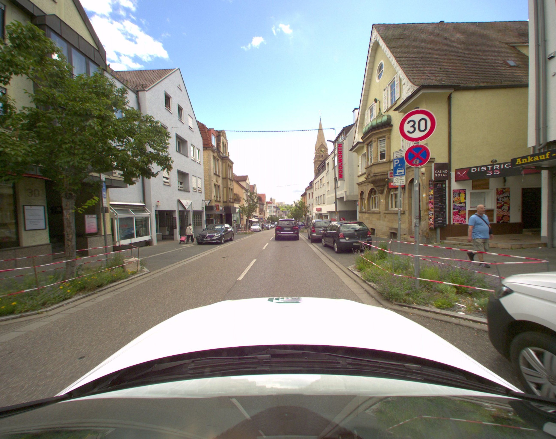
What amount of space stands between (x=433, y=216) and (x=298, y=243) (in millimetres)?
7651

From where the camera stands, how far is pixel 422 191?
34.0ft

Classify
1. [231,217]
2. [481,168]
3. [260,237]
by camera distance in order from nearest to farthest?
[481,168] < [260,237] < [231,217]

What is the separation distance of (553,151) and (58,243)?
18919 mm

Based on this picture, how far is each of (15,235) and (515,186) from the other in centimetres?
2082

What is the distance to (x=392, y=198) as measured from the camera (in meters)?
14.1

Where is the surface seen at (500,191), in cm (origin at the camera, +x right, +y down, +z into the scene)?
(1051, -127, 1002)

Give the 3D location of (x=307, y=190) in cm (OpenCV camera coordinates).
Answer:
(686, -760, 5684)

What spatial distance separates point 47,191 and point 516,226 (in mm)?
20492

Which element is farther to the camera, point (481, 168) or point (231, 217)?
point (231, 217)

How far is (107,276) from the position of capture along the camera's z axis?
210 inches

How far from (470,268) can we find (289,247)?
8.55m

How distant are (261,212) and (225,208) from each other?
4946 centimetres

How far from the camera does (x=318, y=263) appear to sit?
7.42 m

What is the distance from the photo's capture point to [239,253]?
10116 millimetres

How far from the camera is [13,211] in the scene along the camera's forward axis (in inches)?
287

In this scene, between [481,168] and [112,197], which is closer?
[481,168]

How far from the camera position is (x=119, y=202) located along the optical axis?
39.0 feet

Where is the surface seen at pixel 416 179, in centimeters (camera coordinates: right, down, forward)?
(731, -207, 1131)

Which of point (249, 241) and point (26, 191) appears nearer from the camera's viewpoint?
point (26, 191)

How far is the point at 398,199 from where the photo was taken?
13.4 metres

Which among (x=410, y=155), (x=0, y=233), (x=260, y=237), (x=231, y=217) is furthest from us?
(x=231, y=217)

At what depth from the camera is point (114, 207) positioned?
11392mm
